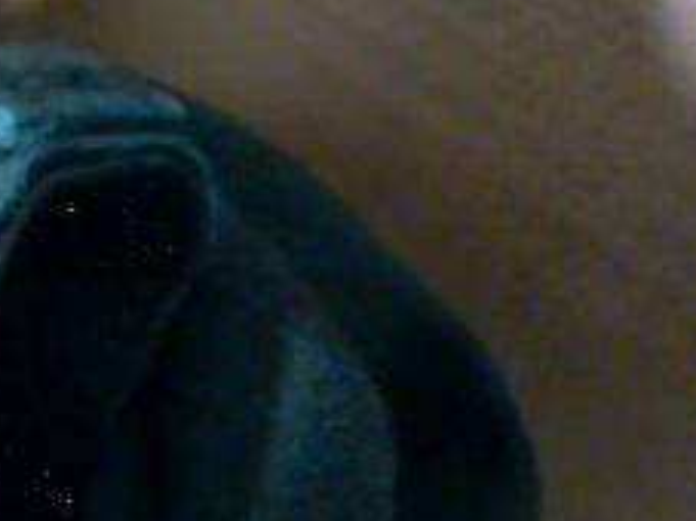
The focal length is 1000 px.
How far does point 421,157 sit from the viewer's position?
0.419ft

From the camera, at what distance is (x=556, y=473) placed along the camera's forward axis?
12.3 centimetres

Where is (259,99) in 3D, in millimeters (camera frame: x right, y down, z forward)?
(-12, -21, 135)

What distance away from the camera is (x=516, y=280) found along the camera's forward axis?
124mm

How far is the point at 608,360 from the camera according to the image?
0.397 feet

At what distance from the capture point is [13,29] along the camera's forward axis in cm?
14.8

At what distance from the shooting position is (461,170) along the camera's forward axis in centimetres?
12.6

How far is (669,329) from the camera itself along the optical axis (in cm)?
11.9

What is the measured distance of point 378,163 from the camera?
5.10 inches

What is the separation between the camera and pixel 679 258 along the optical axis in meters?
0.118

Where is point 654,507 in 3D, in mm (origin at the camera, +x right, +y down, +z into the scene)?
(33, 28, 120)

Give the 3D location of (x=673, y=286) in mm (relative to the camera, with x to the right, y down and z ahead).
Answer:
(34, 3, 119)
